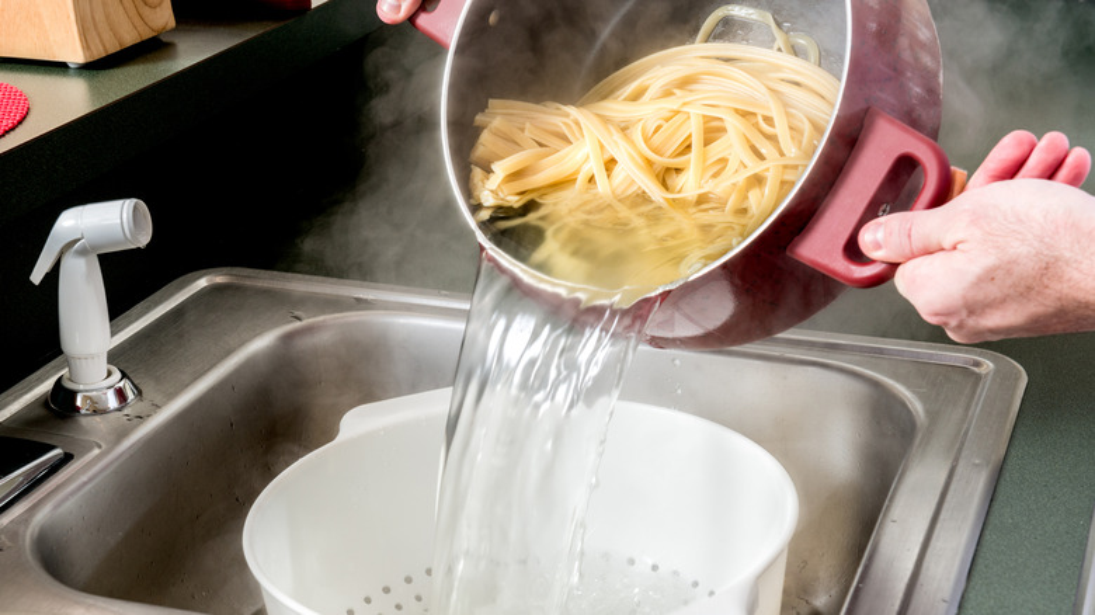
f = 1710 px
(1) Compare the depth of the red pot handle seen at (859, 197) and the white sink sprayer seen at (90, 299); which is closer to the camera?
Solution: It looks like the red pot handle is nearer.
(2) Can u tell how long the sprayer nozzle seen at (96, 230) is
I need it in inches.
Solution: 3.0 inches, roughly.
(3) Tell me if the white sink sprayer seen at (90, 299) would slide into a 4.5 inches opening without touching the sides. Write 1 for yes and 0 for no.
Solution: 1
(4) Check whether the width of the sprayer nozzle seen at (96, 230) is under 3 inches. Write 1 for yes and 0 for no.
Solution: 1
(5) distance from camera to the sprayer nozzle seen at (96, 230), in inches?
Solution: 41.3 inches or so.
